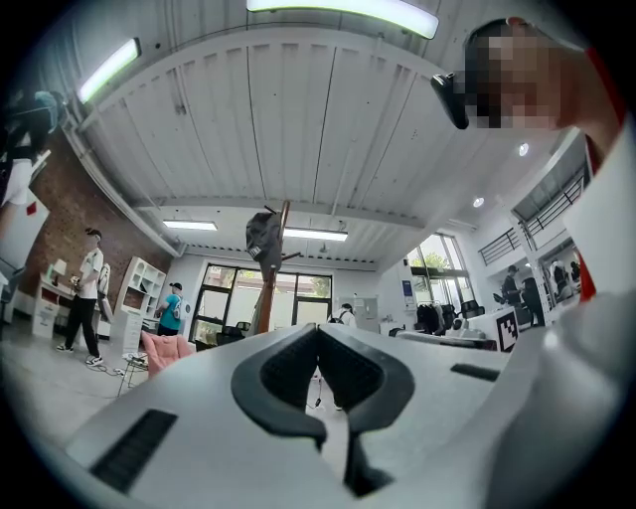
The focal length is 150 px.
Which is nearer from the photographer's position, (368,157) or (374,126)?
(374,126)

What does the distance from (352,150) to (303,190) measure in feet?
2.787

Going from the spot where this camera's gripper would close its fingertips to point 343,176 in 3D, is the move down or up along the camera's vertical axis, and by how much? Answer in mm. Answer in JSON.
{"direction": "up", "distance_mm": 935}

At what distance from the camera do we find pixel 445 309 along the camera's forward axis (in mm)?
3198

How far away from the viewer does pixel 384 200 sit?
2.083 metres

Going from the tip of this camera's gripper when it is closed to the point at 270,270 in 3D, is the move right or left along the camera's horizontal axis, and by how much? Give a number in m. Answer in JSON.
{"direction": "left", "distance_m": 0.162}

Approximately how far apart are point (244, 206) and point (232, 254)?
2.161 meters

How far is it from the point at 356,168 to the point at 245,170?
1.404 m

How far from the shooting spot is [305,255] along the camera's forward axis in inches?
149.58

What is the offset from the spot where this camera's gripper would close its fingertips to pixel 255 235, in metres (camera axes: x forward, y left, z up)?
(0.420, 0.238, 0.117)

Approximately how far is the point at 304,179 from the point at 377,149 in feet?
3.148

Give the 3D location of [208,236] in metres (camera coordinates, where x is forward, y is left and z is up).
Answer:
(3.104, 2.618, 0.388)

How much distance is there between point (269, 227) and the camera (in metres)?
0.545

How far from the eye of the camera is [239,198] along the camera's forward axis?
2.093m

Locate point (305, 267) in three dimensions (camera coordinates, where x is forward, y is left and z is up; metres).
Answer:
(3.931, 0.333, -0.412)

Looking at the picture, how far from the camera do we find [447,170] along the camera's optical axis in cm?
146.1

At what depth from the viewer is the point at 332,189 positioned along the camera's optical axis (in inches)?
78.04

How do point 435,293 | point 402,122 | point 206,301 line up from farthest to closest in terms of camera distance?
point 435,293
point 206,301
point 402,122

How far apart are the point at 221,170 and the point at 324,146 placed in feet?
4.553

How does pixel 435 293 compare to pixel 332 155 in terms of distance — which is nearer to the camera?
pixel 332 155

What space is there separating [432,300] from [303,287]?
4.211 m

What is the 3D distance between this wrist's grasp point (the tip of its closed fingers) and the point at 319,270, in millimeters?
3849

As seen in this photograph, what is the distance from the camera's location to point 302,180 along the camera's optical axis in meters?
1.869

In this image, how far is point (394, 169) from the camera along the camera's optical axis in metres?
1.618

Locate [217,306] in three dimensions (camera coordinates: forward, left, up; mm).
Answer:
(3333, 2610, -1408)

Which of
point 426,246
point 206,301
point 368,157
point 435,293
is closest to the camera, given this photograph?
point 368,157

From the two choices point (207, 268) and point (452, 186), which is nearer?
point (452, 186)
